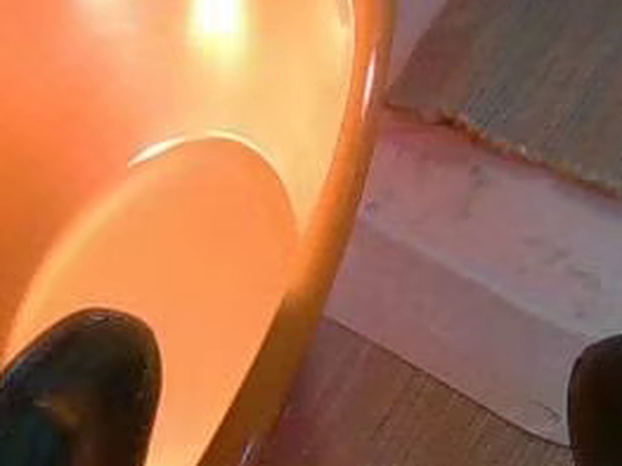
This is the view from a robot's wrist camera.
Query: how about the spot at pixel (223, 464), is it farther than 0.05 m from the camera
Result: yes
Query: From the spot at pixel (119, 235), how far is the bowl @ (46, 199) in m? Just the number.
Result: 0.025
Query: If you measured straight from the spot at pixel (481, 62) to the spot at pixel (147, 353) with a ruler, what would you get in m? Just the number.
Result: 0.095
Query: Estimate how far the spot at pixel (268, 365) lies from the spot at pixel (223, 464) in the physical scene. Use m. Just the number.
Result: 0.013
Query: Distance from camera: which is greater, the spot at pixel (455, 306) or the bowl @ (46, 199)?
Result: bowl @ (46, 199)
Query: Of the spot at pixel (119, 235) and the spot at pixel (268, 365), is the latter farther from the camera?
Result: no
Query: I'd like the distance from the camera to the spot at pixel (147, 353). Use m. Just the number.
Result: 0.105
Query: How far does the spot at pixel (481, 62) lie from the point of view of this shot in m? Just the number.
Result: 0.174
